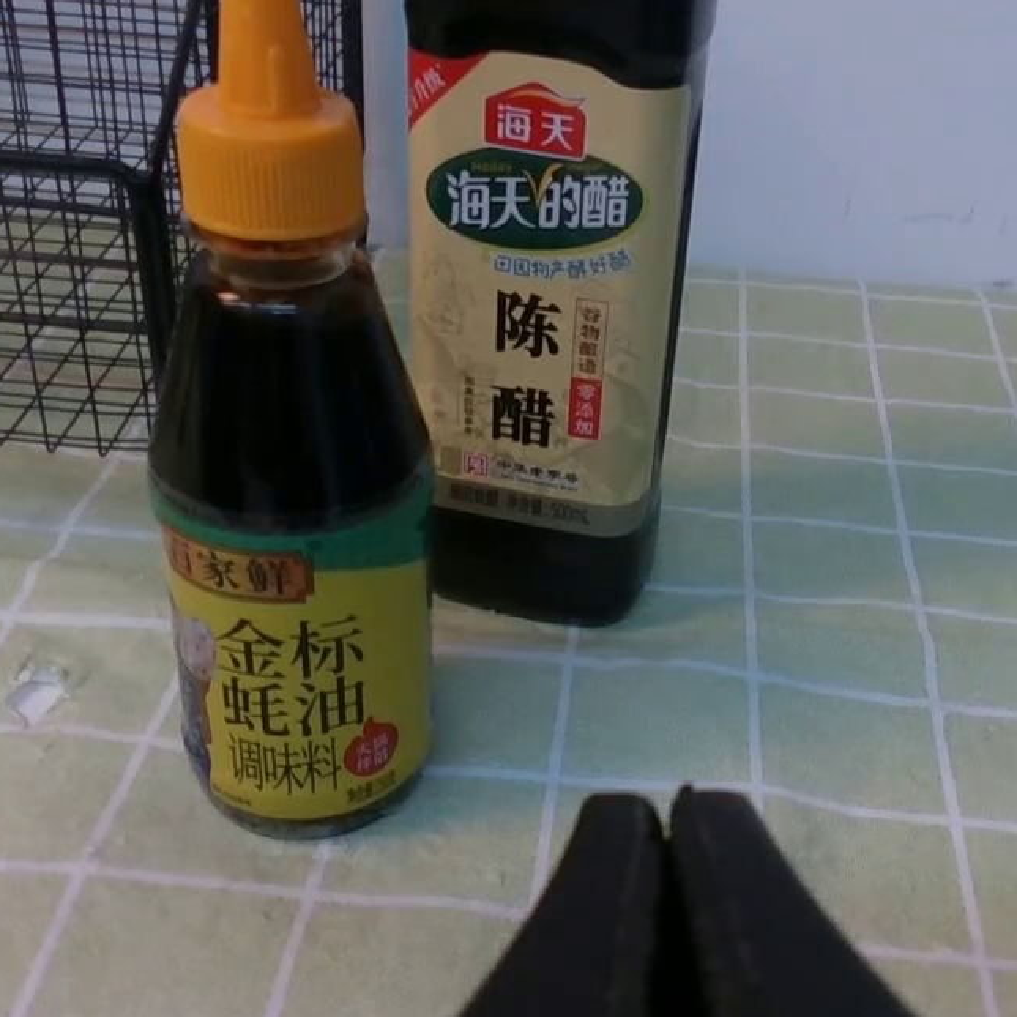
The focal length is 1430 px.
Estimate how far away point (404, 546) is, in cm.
29.3
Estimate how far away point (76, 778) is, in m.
0.34
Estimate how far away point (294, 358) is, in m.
0.26
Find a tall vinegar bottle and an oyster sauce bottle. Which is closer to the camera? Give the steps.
Tall vinegar bottle: pixel (544, 283), depth: about 33.4 cm
Oyster sauce bottle: pixel (292, 535), depth: about 27.7 cm
Comparison: 27.7 < 33.4
Closer to the camera: oyster sauce bottle
